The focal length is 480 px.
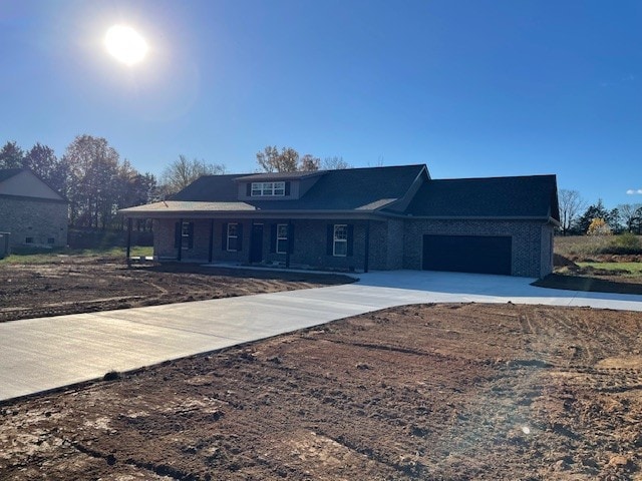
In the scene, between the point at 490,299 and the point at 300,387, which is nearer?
the point at 300,387

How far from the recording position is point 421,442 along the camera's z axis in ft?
12.5

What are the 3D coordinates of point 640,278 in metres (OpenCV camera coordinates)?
(14.87, 1.75, 22.34)

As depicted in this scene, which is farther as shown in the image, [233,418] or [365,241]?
[365,241]

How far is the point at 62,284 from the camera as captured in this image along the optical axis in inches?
551

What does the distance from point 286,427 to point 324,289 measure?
10738 millimetres

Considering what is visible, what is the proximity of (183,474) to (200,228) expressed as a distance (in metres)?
24.3

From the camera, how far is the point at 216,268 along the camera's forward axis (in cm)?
2200

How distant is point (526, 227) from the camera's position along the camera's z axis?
2044cm

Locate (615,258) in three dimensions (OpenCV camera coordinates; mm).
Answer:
(22402, 1336, 36531)

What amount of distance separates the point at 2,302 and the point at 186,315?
4292 millimetres

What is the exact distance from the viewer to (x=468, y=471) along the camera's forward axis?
11.0ft

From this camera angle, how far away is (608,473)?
132 inches

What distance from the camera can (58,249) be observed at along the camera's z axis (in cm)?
3444

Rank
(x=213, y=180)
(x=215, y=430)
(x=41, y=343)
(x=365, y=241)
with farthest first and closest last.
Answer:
(x=213, y=180), (x=365, y=241), (x=41, y=343), (x=215, y=430)

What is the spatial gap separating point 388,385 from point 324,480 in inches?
87.1

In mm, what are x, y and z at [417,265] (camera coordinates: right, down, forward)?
(4641, 1178, 23016)

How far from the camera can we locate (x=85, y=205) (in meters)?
49.2

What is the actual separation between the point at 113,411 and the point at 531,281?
1791 cm

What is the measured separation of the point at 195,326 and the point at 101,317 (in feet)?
6.26

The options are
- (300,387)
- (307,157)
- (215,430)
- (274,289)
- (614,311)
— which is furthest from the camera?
(307,157)

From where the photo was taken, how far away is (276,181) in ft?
83.2

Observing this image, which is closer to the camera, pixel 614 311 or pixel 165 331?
pixel 165 331
